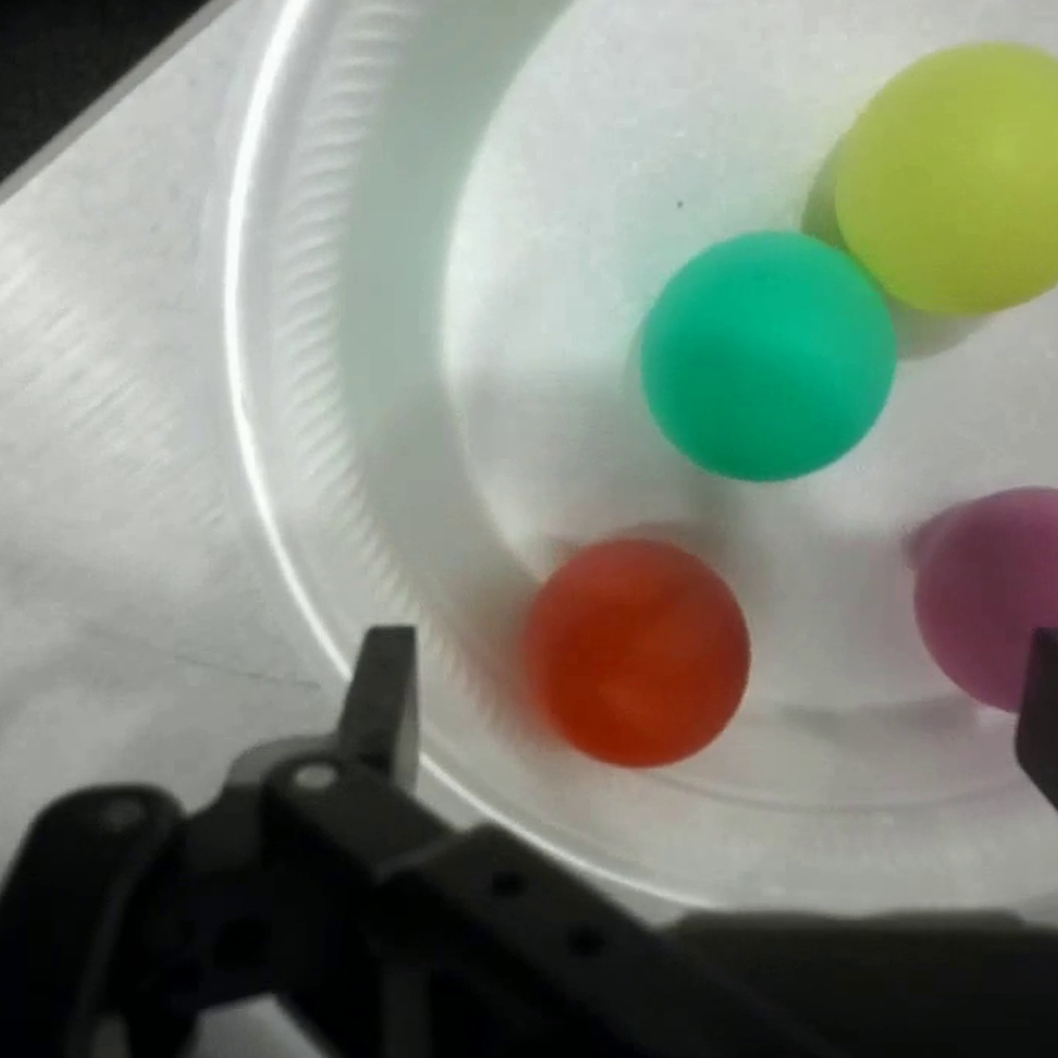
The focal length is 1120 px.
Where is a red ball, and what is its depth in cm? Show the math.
Position in the image: (639, 652)
Endpoints: (538, 592), (733, 713)
Size in pixels = √((733 - 538)² + (713 - 592)²) = 229 px
Actual size ≈ 4.0 cm
Depth = focal length · actual size / size in pixels = 1120 · 4.0 / 229 = 19.6 cm
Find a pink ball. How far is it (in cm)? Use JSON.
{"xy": [1028, 593], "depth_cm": 18.0}
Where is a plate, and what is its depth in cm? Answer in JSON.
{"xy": [311, 274], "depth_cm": 17.8}
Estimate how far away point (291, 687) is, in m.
0.226
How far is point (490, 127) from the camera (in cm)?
18.7
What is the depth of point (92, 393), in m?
0.202
